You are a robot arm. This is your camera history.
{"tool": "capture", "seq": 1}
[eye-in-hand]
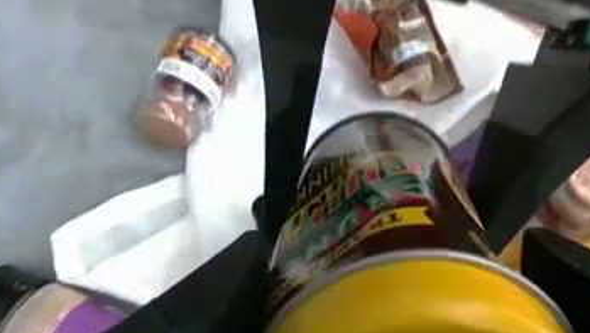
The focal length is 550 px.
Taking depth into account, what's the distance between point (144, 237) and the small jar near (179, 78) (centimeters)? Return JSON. {"estimate_cm": 8.4}
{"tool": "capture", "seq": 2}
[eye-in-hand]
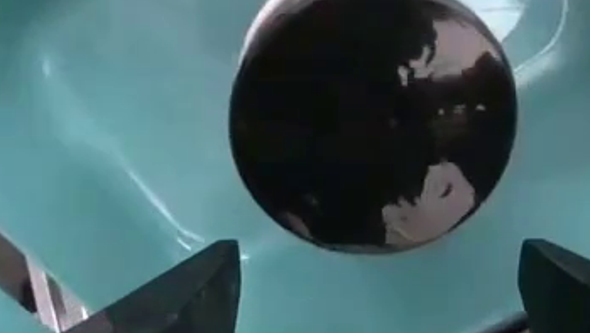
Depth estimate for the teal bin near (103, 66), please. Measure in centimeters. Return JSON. {"estimate_cm": 19.5}
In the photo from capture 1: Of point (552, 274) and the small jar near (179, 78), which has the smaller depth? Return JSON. {"estimate": "point (552, 274)"}
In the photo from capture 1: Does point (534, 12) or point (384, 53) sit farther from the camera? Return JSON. {"estimate": "point (384, 53)"}
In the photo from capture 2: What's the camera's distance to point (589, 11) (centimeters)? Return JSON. {"estimate_cm": 18.1}
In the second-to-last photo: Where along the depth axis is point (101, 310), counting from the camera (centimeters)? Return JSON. {"estimate_cm": 24.4}
